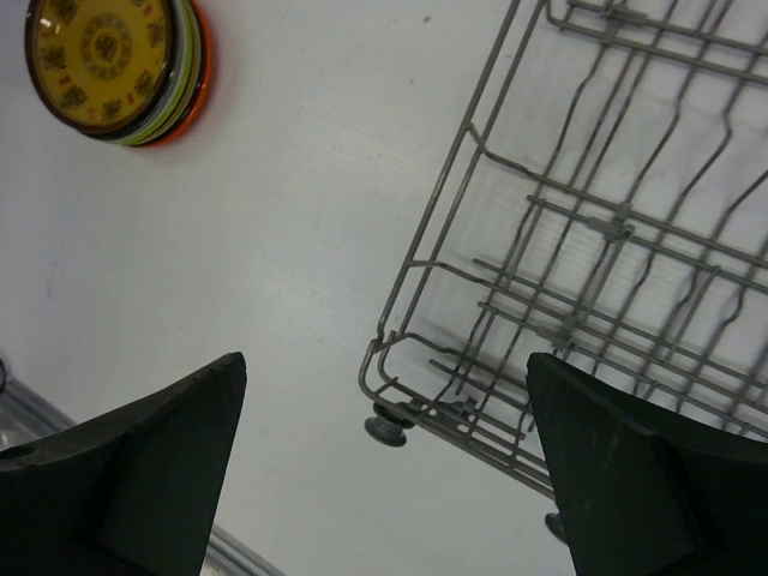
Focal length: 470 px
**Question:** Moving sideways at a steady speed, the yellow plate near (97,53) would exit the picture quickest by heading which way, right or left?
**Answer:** left

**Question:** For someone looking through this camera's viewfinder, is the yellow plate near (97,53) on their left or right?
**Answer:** left

